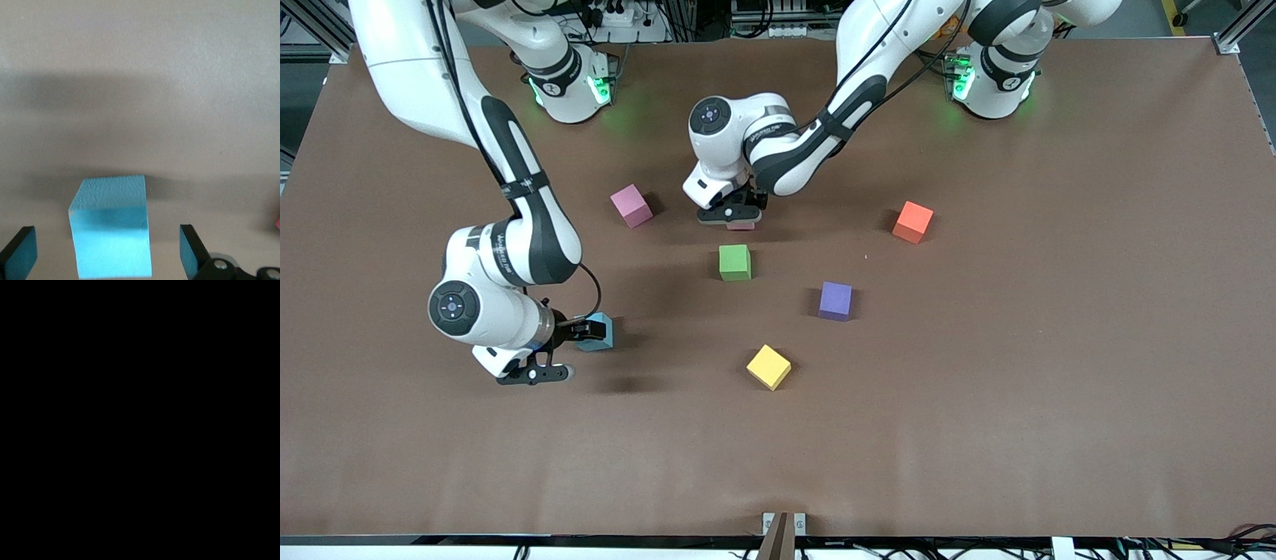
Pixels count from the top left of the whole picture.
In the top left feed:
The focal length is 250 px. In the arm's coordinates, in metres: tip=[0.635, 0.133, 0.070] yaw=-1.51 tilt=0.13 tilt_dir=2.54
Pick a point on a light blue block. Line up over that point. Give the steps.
Light blue block: pixel (111, 233)
Going straight down, the gripper lands at: (110, 220)
Gap right in the image ≈ -0.001 m
Gap up in the image ≈ -0.009 m
Image right, in the arm's axes = (cos(yaw), sin(yaw)) = (cos(-1.51), sin(-1.51)) = (0.061, -0.998)
Image up, in the arm's axes = (-sin(yaw), cos(yaw)) = (0.998, 0.061)
Move = gap right * image right + gap up * image up = -0.001 * (0.061, -0.998) + (-0.009) * (0.998, 0.061) = (-0.009, 0.000) m
Target = tip + move = (0.635, 0.133) + (-0.009, 0.000) = (0.626, 0.133) m
Length of the move = sqrt((-0.009)^2 + 0.000^2) = 0.009 m
Already lined up (within 0.02 m)? 0.009 < 0.02, so yes
